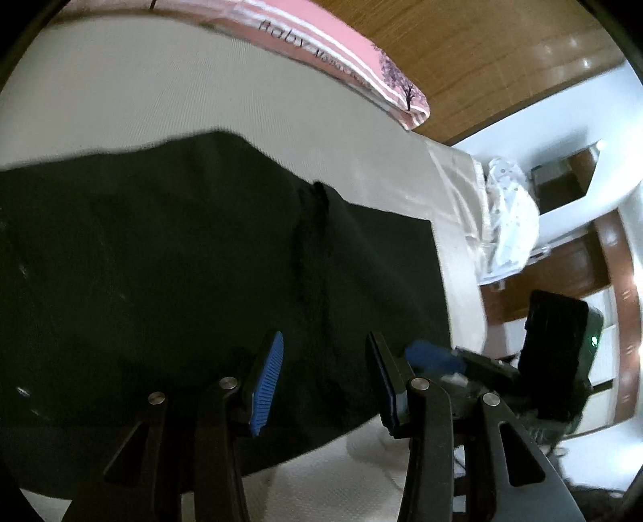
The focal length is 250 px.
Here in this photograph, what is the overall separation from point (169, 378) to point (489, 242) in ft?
3.48

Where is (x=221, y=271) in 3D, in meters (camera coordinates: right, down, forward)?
(-0.067, 0.000, 0.155)

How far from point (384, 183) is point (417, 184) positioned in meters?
0.14

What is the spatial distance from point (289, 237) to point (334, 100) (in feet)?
1.04

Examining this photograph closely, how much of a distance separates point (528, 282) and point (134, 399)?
3.83 meters

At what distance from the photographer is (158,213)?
13.3cm

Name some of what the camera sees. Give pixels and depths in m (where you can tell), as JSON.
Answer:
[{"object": "white dotted cloth", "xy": [506, 217], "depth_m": 0.850}, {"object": "pink striped pillow", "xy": [342, 60], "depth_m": 0.329}, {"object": "wooden headboard", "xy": [482, 60]}, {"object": "beige bed", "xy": [161, 100], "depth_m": 0.158}]

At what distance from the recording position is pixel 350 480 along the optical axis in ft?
0.57

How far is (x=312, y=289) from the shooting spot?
0.19 meters

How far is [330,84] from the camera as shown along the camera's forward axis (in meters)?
0.36

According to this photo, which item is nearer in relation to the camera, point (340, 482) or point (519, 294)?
point (340, 482)

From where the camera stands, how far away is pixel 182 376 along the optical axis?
0.12 meters

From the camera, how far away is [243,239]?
0.559 feet

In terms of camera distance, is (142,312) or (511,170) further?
(511,170)

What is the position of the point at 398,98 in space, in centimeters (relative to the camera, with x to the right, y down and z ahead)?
(17.4, -39.8, 44.7)

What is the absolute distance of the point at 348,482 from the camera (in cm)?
17.1

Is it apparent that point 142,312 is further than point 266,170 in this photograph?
No

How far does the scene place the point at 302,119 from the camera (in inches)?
11.01
